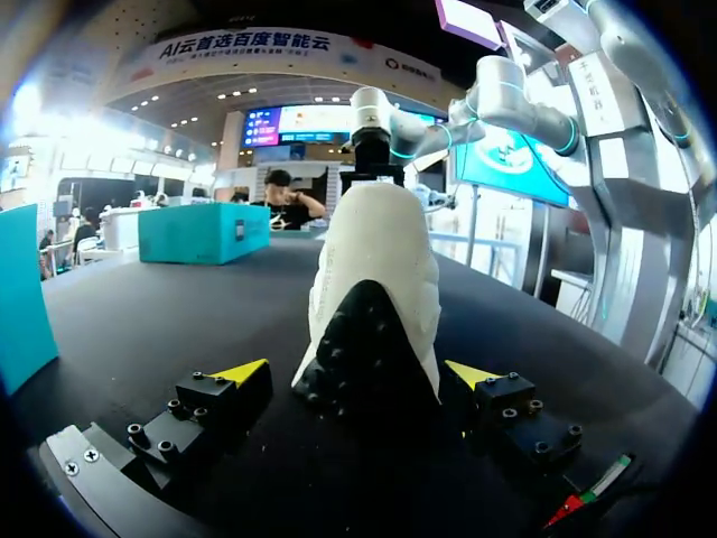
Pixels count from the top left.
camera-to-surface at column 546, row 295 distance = 5 ft
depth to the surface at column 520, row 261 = 6 ft
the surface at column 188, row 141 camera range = 16 ft
